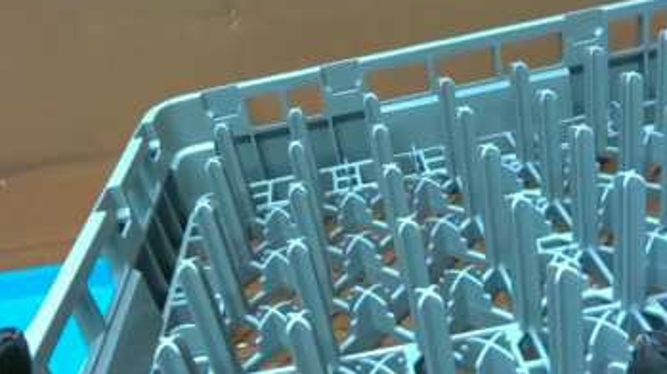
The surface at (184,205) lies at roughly 48.3 centimeters from the camera.
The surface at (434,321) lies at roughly 26.0 centimeters from the camera.
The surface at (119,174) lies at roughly 37.4 centimeters from the camera.
